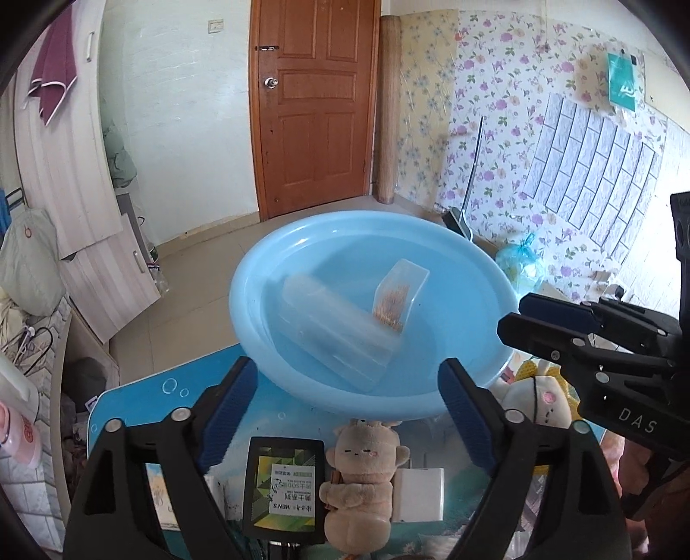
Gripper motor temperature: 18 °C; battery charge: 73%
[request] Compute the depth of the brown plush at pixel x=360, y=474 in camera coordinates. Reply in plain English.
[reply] It's about 0.143 meters away.
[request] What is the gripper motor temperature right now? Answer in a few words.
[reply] 18 °C
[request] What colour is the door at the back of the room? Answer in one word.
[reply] Brown
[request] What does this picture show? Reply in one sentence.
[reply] A light blue basin holding clear plastic containers sits on a blue table surface in a room, with a plush toy and other small items in front of it and black gripper jaws in view.
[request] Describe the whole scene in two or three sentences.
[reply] A round blue basin with translucent plastic containers inside stands on a blue surface, with a plush toy, a dark box with a green and yellow label and a white block nearby. Black gripper arms reach in from the bottom and the right. Behind them are a tiled floor, a closed wooden door, pale cabinets and a wall with floral wallpaper.
